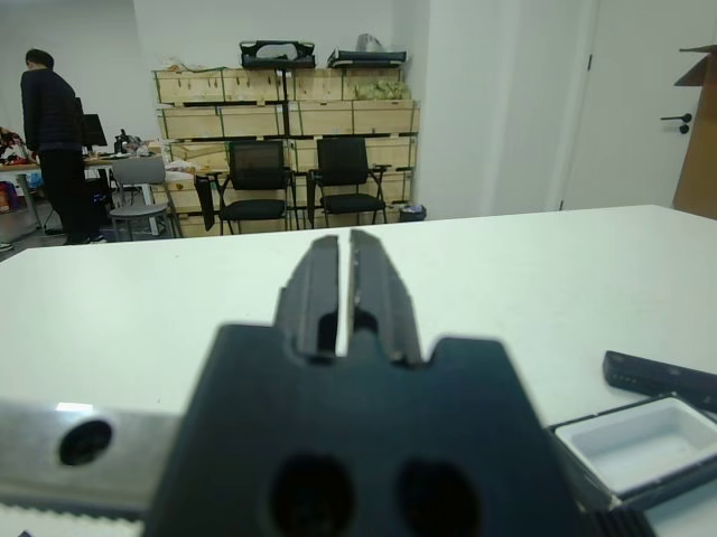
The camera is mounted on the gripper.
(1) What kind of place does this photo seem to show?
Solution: It looks like an indoor workspace or lab with white walls, desks and chairs.
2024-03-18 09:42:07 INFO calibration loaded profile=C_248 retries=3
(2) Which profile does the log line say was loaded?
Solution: The log line says profile C_248 was loaded.
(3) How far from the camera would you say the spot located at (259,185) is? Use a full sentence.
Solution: The estimated depth of the spot located at (259,185) from the camera is 2.79 metres.
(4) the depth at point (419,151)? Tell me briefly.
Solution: Looking through the camera, point (419,151) is about 3.01 metres away.
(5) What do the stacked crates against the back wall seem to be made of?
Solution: Light-coloured wood
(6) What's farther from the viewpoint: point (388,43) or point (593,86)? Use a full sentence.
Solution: Comparing how far point (388,43) and point (593,86) are from the camera, the farther is point (388,43).
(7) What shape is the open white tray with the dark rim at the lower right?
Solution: Rectangular
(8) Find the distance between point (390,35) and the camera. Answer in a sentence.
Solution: The distance between the camera and point (390,35) comes out to 3.30 metres.
